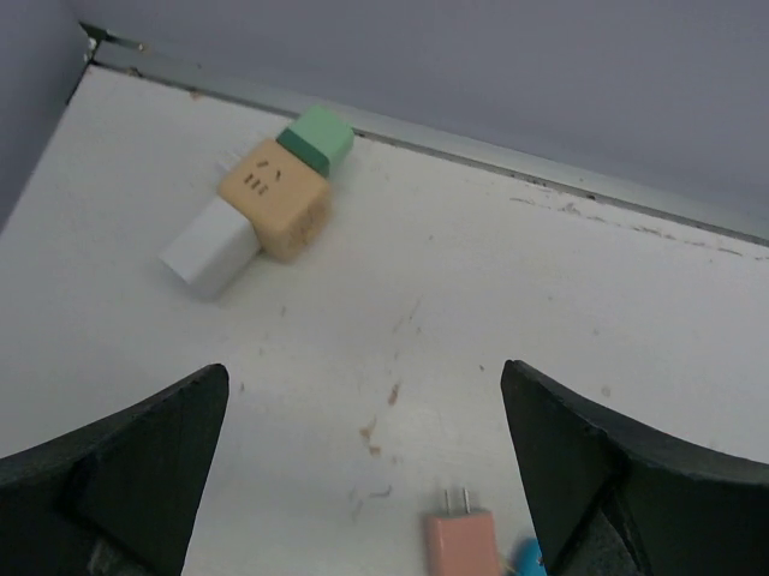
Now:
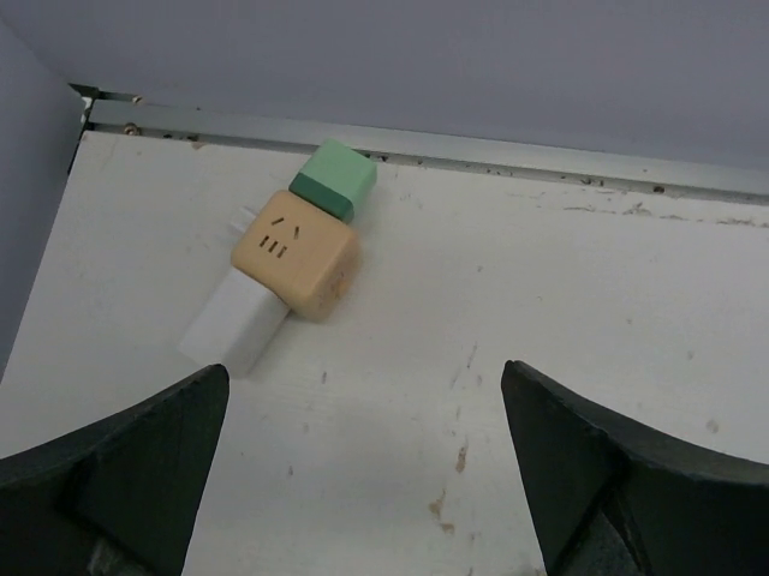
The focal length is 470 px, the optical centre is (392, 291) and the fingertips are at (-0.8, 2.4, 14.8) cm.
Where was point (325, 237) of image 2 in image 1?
[302, 183]
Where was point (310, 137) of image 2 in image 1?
[295, 106]
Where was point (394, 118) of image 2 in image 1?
[374, 100]
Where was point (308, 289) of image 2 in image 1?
[282, 225]
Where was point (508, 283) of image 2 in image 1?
[454, 254]
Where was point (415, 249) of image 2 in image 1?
[378, 213]
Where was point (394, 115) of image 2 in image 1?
[375, 97]
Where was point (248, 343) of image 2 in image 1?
[222, 266]
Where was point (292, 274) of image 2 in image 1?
[270, 210]
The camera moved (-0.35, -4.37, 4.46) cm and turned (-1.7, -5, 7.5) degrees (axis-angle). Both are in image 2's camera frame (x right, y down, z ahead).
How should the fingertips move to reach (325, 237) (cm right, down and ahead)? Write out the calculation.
In image 1: (302, 183)
Lens distortion: small
With the camera's turn undone = (302, 183) rotated by (1.7, 5, -7.5) degrees = (329, 180)
Parallax in y = 180 - 237 = -57 px
Pixels from centre = 180 - 291 = -111 px
Depth = (focal length * move down - pixels from centre * move ahead) / parallax = (470 * (-4.37) - (-111) * 4.46) / (-57) = (-2053.9 - (-495.06)) / (-57) = -1558.84 / (-57) = 27.3 cm
Right of the camera = (x - centre x) * depth / focal length = (325 - 392) * 27.3 / 470 = -3.9 cm
Down from the camera = (y - centre y) * depth / focal length = (237 - 291) * 27.3 / 470 = -3.1 cm
From the fingertips = (right, down, depth) - fingertips = (-3.9, -3.1, 27.3) - (-0.8, 2.4, 14.8) = (-3.1, -5.5, 12.5) cm
Between the fingers? no
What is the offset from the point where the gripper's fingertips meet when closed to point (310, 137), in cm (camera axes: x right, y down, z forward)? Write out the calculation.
In image 1: (295, 106)
Lens distortion: small
With the camera's turn undone = (295, 106) rotated by (1.7, 5, -7.5) degrees = (312, 104)
Parallax in y = 104 - 137 = -33 px
Pixels from centre = 104 - 291 = -187 px
Depth = (focal length * move down - pixels from centre * move ahead) / parallax = (470 * (-4.37) - (-187) * 4.46) / (-33) = (-2053.9 - (-834.02)) / (-33) = -1219.88 / (-33) = 37.0 cm
Right of the camera = (x - centre x) * depth / focal length = (310 - 392) * 37.0 / 470 = -6.5 cm
Down from the camera = (y - centre y) * depth / focal length = (137 - 291) * 37.0 / 470 = -12.1 cm
From the fingertips = (right, down, depth) - fingertips = (-6.5, -12.1, 37.0) - (-0.8, 2.4, 14.8) = (-5.7, -14.5, 22.2) cm
Between the fingers? no
